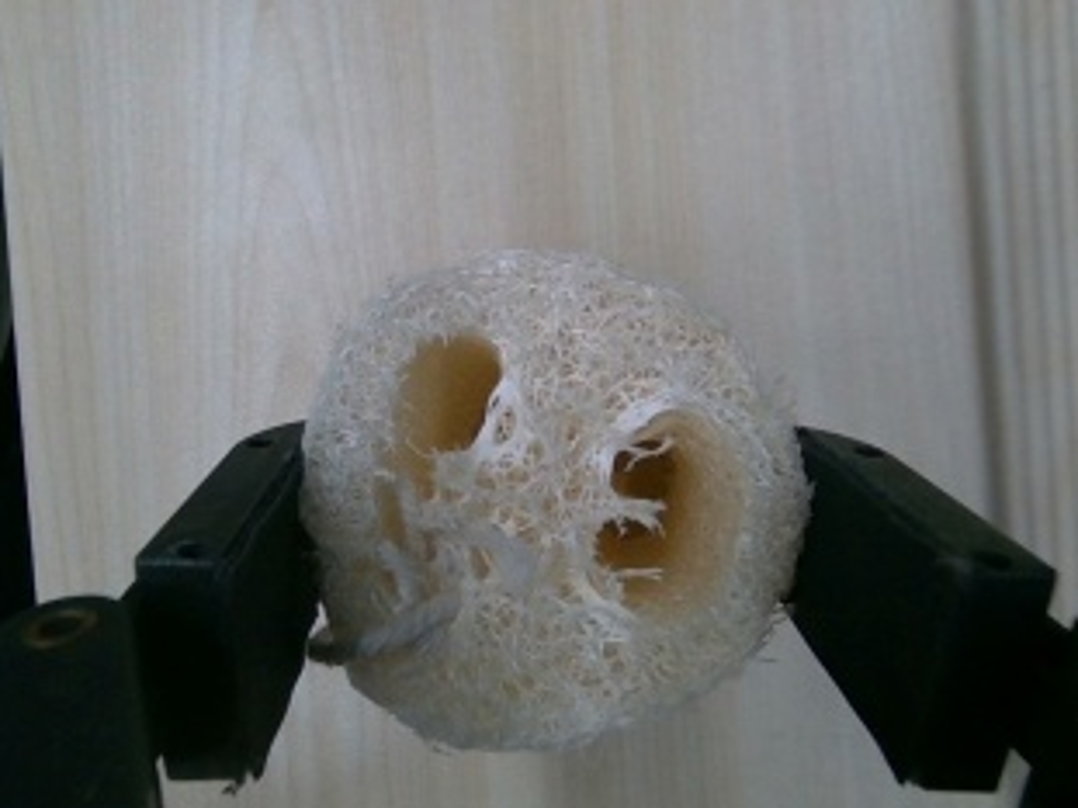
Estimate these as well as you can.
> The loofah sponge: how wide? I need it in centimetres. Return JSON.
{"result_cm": 5.3}
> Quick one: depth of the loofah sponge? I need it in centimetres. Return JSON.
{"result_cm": 7.5}
